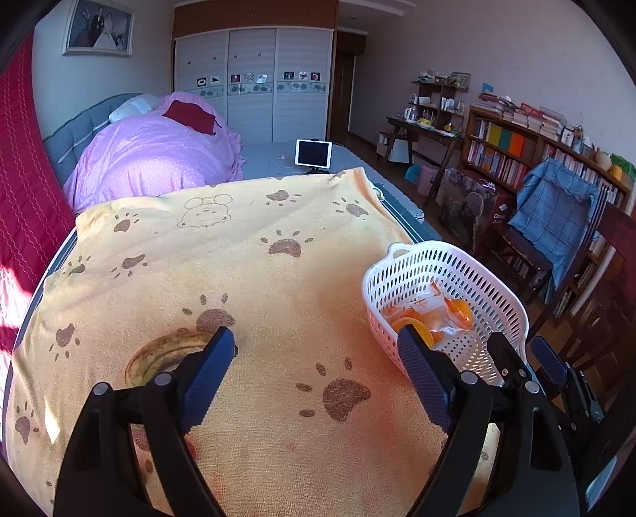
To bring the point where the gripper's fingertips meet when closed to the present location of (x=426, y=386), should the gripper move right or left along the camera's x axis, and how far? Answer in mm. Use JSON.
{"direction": "right", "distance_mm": 43}

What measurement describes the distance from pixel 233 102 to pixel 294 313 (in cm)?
372.2

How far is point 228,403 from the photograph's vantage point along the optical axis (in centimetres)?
18.4

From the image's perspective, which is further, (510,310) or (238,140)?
(238,140)

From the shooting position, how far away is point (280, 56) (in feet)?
8.381

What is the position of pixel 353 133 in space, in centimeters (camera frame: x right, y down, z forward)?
(81.2, -280.9, 475.0)

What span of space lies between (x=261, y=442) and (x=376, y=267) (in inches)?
7.50

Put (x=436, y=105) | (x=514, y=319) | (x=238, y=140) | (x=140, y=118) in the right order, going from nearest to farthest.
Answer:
(x=514, y=319) → (x=140, y=118) → (x=238, y=140) → (x=436, y=105)

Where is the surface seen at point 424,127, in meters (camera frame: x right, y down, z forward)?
(1.124, -1.397, 2.067)

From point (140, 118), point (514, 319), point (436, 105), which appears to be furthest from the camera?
point (436, 105)

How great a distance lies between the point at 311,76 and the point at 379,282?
148.88 inches

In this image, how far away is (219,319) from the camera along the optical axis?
252 millimetres

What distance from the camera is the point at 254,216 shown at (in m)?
0.407

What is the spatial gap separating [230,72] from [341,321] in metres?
3.808

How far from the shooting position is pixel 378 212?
45.2 cm

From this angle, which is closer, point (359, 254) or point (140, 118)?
point (359, 254)

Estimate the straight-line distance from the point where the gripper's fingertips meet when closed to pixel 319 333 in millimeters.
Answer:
126

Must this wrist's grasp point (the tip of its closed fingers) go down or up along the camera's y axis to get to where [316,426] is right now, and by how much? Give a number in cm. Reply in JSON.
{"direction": "down", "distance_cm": 10.6}

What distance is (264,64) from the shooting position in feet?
8.505

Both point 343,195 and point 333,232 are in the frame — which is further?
point 343,195

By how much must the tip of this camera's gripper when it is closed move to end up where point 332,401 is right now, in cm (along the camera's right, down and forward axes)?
(1.6, 9.1, 6.5)

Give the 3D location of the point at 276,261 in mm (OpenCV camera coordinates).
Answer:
(-52, -2, 321)

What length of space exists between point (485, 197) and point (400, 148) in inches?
74.12

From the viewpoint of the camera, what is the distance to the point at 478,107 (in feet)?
4.800

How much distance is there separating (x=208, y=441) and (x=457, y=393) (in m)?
0.196

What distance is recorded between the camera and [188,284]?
0.278 metres

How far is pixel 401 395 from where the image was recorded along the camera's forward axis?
0.655 feet
